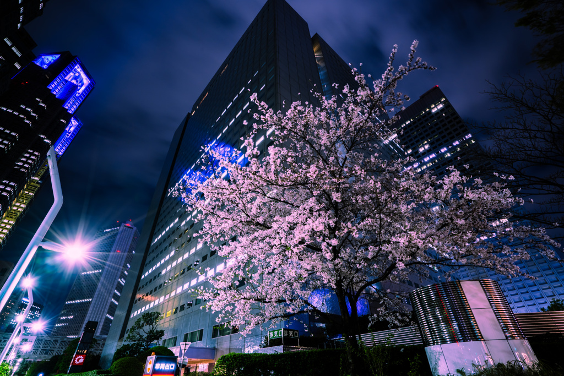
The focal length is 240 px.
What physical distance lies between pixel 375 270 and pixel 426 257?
3.67 meters

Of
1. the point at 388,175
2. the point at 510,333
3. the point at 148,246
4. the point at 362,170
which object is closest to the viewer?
the point at 510,333

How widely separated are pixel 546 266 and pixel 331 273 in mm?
84286

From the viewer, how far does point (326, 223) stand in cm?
999

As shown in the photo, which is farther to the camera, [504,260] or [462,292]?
[504,260]

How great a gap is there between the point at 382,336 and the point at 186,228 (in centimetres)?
4049

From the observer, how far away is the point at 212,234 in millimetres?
13516

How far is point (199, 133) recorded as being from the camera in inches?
2689

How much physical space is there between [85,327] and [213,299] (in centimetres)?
4437

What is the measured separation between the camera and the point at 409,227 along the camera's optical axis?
934cm

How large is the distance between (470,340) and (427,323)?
1175 millimetres

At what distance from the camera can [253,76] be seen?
45.7 m

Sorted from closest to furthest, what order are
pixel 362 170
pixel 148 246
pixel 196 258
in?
1. pixel 362 170
2. pixel 196 258
3. pixel 148 246

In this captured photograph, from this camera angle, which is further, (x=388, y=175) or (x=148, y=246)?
(x=148, y=246)

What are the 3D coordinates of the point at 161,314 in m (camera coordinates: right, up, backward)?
(-19.86, -20.91, -38.84)

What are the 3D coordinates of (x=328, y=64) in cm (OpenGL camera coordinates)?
(1254, 3340, -6344)

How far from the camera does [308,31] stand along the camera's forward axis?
59062mm

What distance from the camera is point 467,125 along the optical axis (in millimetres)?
7082

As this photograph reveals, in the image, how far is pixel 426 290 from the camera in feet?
27.2

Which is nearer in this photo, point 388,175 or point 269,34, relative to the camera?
point 388,175

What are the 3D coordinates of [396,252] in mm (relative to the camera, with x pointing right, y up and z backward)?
(4579, -2582, -9430)

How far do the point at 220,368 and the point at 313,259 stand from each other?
9853 millimetres

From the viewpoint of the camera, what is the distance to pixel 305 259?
10156 millimetres
